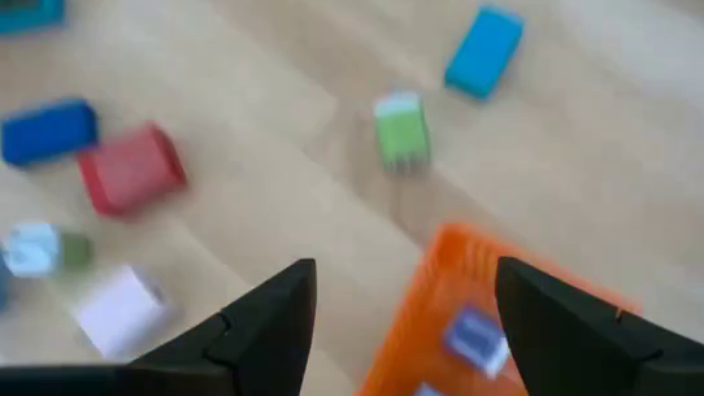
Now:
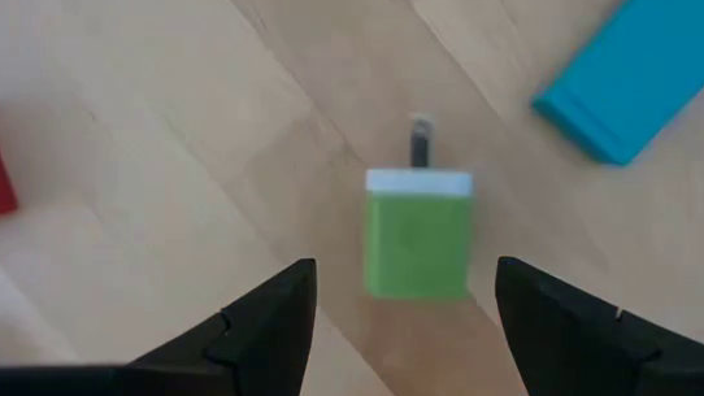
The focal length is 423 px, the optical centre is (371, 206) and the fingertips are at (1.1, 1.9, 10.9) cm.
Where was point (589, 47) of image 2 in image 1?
[460, 49]
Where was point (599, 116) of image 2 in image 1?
[471, 74]
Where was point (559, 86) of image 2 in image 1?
[453, 66]
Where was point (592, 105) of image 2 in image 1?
[467, 70]
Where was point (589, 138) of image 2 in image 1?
[469, 84]
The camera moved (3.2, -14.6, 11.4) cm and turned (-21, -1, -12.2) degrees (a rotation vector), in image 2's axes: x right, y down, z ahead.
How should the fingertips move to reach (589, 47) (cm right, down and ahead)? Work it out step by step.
Match in image 1: (460, 49)
Lens distortion: small
Without the rotation = (460, 49) rotated by (21, 1, 12.2) degrees = (548, -134)
Parallax in y = -134 - 47 = -181 px
Pixels from centre = -134 - 206 = -340 px
Depth = (focal length × move down - pixels from centre × move ahead) / parallax = (423 × (-14.6) - (-340) × 11.4) / (-181) = (-6175.8 - (-3876)) / (-181) = -2299.8 / (-181) = 12.7 cm
Right of the camera = (x - centre x) × depth / focal length = (589 - 371) × 12.7 / 423 = 6.5 cm
Down from the camera = (y - centre y) × depth / focal length = (47 - 206) × 12.7 / 423 = -4.8 cm
Offset = (right, down, depth) - fingertips = (6.5, -4.8, 12.7) - (1.1, 1.9, 10.9) = (5.4, -6.7, 1.8) cm
Would closing now pinch that exact spot? no
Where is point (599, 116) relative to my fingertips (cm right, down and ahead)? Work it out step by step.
Match in image 1: (471, 74)
Lens distortion: small
Without the rotation = (471, 74) rotated by (21, 1, 12.2) degrees = (550, -95)
Parallax in y = -95 - 116 = -211 px
Pixels from centre = -95 - 206 = -301 px
Depth = (focal length × move down - pixels from centre × move ahead) / parallax = (423 × (-14.6) - (-301) × 11.4) / (-211) = (-6175.8 - (-3431.4)) / (-211) = -2744.4 / (-211) = 13.0 cm
Right of the camera = (x - centre x) × depth / focal length = (599 - 371) × 13.0 / 423 = 7.0 cm
Down from the camera = (y - centre y) × depth / focal length = (116 - 206) × 13.0 / 423 = -2.8 cm
Offset = (right, down, depth) - fingertips = (7.0, -2.8, 13.0) - (1.1, 1.9, 10.9) = (5.9, -4.7, 2.1) cm
Would closing now pinch that exact spot? no
